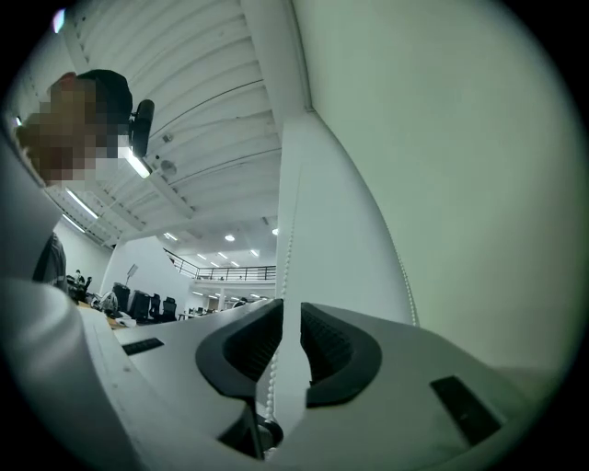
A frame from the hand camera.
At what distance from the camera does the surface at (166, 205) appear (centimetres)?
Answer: 194
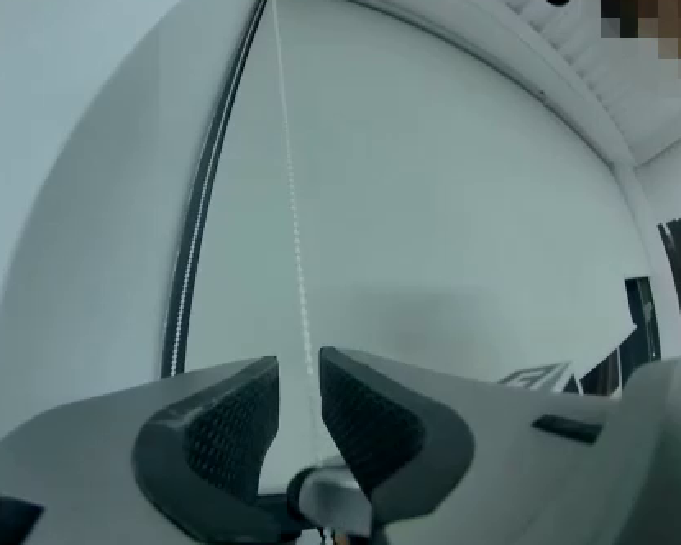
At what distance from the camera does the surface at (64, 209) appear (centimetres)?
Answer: 7
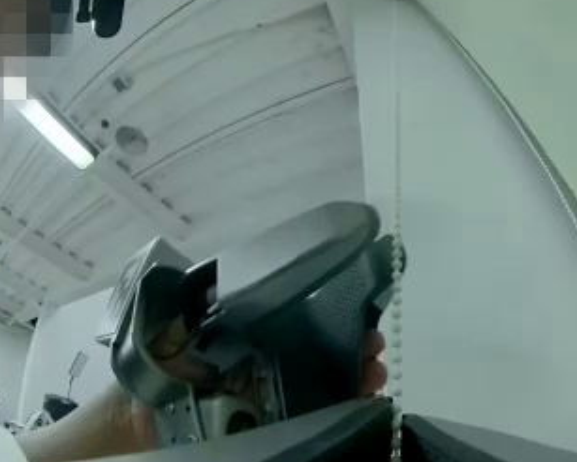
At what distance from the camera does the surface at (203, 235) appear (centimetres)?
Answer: 251
